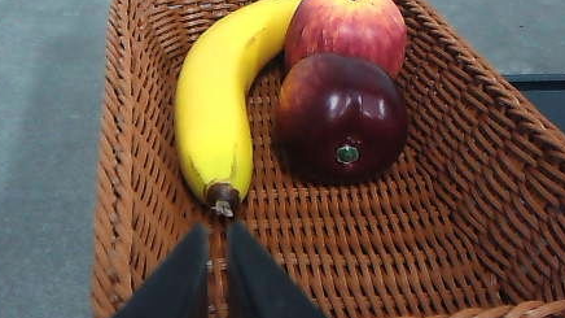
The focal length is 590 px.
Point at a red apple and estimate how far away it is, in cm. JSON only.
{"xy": [345, 26], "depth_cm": 31.9}
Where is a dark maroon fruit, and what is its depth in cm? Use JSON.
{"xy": [342, 116], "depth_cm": 27.2}
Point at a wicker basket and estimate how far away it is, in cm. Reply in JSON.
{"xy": [144, 177], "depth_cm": 24.7}
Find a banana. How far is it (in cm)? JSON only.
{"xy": [215, 100], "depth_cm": 29.1}
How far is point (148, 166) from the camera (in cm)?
25.9
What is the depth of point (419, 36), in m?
0.351
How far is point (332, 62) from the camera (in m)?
0.289
